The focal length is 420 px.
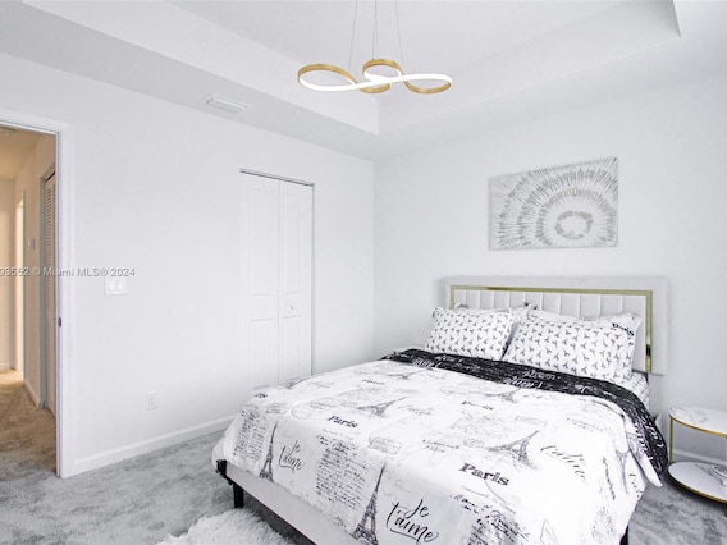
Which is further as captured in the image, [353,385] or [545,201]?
[545,201]

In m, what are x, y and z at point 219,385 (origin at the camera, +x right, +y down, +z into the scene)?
(-1.12, 0.89, 3.34)

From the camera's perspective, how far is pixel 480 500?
122cm

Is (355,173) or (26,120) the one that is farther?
(355,173)

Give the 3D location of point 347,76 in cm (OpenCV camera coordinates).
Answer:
(-8, -96, 205)

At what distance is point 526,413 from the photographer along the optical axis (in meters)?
1.85

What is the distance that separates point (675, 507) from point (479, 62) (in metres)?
2.97

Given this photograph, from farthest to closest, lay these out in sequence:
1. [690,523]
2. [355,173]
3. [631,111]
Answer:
[355,173] > [631,111] > [690,523]

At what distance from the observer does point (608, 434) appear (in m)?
1.72

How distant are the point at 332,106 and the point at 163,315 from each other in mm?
2013

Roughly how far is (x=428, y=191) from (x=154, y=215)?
7.68 ft

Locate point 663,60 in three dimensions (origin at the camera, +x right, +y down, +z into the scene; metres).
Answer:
(1.73, -1.22, 2.36)

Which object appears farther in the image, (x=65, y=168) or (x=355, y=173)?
(x=355, y=173)

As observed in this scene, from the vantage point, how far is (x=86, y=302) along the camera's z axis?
2.70 metres

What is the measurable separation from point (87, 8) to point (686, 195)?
3.52m

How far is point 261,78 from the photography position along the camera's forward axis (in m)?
2.88

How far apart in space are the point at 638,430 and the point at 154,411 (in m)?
2.94

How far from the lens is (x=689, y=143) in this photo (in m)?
2.55

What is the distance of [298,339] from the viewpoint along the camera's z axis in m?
3.98

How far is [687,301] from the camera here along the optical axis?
2.55 m

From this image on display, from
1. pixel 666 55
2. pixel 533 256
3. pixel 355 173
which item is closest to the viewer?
pixel 666 55

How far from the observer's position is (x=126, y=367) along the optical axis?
286 centimetres

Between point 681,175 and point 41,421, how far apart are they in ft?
16.5
